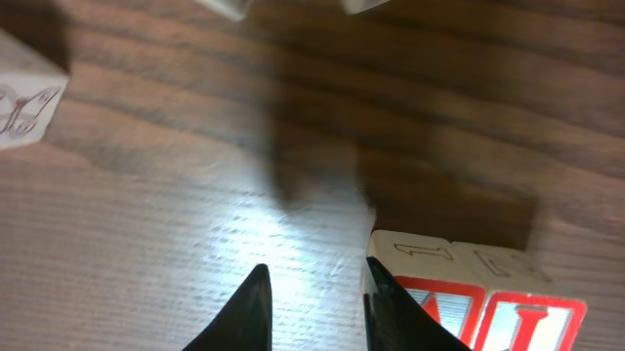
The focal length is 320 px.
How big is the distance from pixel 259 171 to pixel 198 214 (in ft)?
0.097

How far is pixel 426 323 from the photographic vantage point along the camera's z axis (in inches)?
2.36

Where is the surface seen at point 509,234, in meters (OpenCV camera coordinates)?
(0.076, 0.023, 0.120)

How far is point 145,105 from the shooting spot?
11.0 centimetres

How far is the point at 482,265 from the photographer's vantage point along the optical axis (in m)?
0.104

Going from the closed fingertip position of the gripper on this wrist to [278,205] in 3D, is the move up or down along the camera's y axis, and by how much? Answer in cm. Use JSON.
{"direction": "up", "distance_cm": 2.3}

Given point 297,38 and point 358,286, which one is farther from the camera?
point 358,286

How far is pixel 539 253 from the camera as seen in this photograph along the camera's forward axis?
12.2 cm

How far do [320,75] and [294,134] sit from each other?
0.022m

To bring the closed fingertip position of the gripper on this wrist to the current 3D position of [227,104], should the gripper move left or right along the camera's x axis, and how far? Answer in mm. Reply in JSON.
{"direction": "left", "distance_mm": 28}

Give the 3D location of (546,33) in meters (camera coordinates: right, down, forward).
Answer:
(0.077, -0.046, 0.101)

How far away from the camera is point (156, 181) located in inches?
4.63

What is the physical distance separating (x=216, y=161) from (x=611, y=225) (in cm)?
15.0

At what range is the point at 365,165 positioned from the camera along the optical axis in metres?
0.114

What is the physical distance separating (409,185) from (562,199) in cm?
5.7

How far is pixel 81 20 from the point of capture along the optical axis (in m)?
0.103

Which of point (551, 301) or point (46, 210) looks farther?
point (46, 210)

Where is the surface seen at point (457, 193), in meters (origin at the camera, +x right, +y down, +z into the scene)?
(0.055, 0.007, 0.116)

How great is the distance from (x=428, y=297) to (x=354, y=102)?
66 millimetres

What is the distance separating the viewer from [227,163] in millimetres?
115

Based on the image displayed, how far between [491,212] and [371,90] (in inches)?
2.54

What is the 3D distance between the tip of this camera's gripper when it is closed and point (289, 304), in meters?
0.041

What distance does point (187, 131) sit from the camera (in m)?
0.112

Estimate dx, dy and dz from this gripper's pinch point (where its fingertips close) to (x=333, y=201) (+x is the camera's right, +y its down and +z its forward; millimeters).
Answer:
(9, -25, 23)
